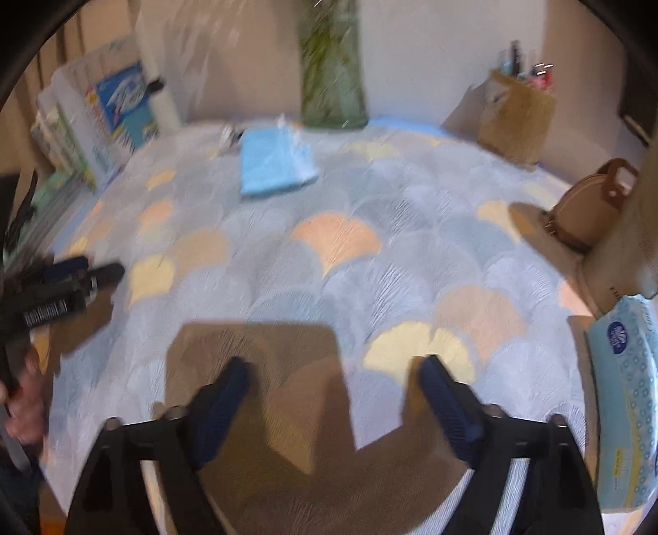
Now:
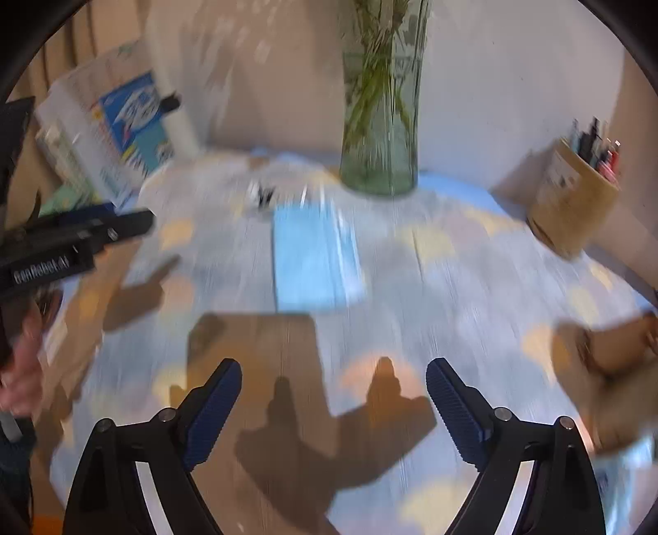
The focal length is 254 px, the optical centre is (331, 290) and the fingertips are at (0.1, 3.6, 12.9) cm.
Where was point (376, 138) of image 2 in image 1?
[327, 87]
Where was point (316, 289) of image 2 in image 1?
[275, 177]
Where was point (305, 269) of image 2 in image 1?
[265, 168]
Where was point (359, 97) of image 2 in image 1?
[311, 58]
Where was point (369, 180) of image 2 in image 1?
[326, 122]
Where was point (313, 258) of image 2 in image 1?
[272, 157]
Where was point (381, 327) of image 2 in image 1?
[331, 198]
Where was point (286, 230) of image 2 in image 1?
[251, 145]
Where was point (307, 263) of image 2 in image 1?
[267, 161]
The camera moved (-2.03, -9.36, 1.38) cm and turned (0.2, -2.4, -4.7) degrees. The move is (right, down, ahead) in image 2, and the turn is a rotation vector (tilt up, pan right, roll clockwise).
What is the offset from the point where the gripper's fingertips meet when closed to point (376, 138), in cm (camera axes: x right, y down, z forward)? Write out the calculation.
In image 1: (327, 87)
Lens distortion: too large to triangulate
Depth by eye ≈ 22.6 cm
Right of the camera ≈ 4.6 cm
Down from the camera ≈ -15.7 cm
From the fingertips = (right, down, depth) − fingertips = (4.6, -15.7, 22.6) − (0.1, 3.6, 12.9) = (4.5, -19.3, 9.7) cm
Between the fingers? no
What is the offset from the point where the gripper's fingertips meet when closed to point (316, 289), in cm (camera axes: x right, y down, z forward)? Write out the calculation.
In image 1: (275, 177)
Lens distortion: too large to triangulate
Depth by eye ≈ 17.0 cm
Right of the camera = (x − centre x) × depth ÷ focal length = (316 − 331) × 17.0 ÷ 254 = -1.0 cm
Down from the camera = (y − centre y) × depth ÷ focal length = (289 − 290) × 17.0 ÷ 254 = -0.1 cm
From the fingertips = (right, down, depth) − fingertips = (-1.0, -0.1, 17.0) − (0.1, 3.6, 12.9) = (-1.1, -3.7, 4.1) cm
Between the fingers? no
